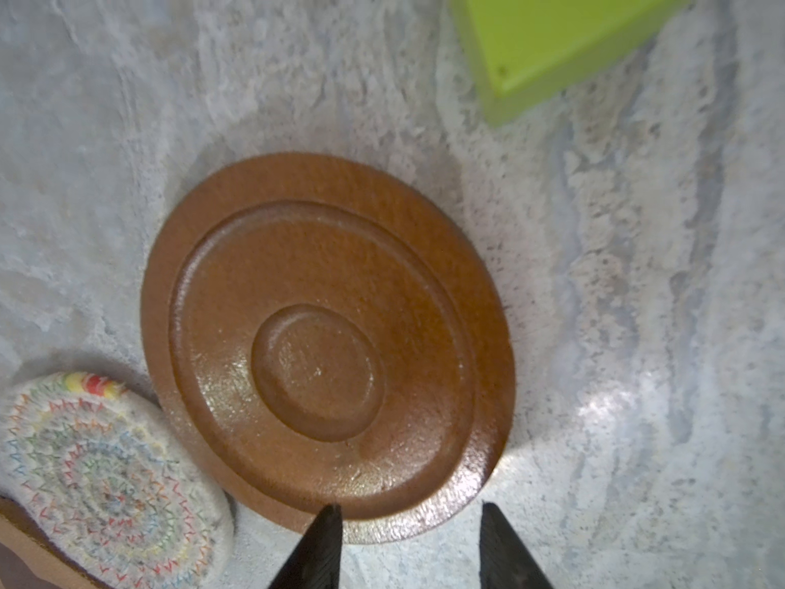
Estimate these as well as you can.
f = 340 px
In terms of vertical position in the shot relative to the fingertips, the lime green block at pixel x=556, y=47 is further up.
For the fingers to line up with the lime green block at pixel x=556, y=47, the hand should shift 2.1 cm to the right.
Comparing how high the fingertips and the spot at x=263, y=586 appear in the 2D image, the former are higher.
